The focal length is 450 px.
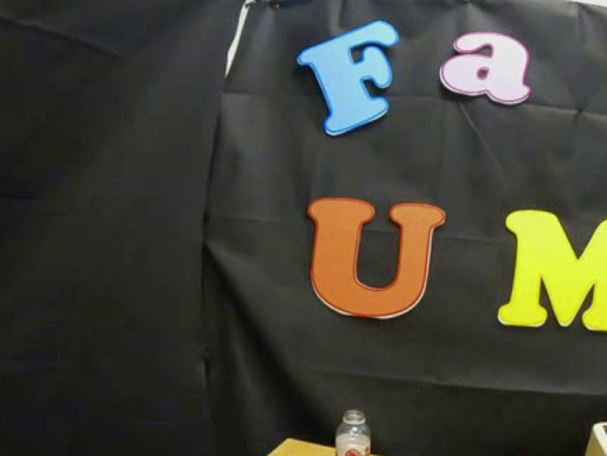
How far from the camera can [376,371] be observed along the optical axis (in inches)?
36.94

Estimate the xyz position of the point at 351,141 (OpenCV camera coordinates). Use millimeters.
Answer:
(107, -235, 1047)

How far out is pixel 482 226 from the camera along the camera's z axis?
2.990ft

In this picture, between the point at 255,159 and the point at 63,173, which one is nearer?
the point at 63,173

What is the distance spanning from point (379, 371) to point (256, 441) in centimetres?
41.0

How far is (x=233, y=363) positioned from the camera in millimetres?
1067

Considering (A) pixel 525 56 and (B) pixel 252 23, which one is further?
(B) pixel 252 23

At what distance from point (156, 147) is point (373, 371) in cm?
76.2

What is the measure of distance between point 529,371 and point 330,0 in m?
1.204

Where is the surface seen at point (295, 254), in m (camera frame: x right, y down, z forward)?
(-0.019, 0.070, 1.051)

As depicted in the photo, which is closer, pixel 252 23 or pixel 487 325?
pixel 487 325

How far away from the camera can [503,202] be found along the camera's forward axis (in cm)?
90.1

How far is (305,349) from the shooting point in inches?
39.37

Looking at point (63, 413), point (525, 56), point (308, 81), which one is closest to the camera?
point (63, 413)

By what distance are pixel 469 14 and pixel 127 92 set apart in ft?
2.802

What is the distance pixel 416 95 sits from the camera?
100.2 cm

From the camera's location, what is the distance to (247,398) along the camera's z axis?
1.049 metres

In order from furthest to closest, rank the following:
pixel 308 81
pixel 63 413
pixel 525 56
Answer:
pixel 308 81 → pixel 525 56 → pixel 63 413

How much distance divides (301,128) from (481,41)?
20.13 inches

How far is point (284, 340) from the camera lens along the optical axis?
101.7 centimetres

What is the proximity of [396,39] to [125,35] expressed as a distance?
657 mm

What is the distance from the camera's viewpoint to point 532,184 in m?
0.888

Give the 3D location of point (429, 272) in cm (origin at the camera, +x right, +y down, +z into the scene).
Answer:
(27.3, 10.9, 93.6)
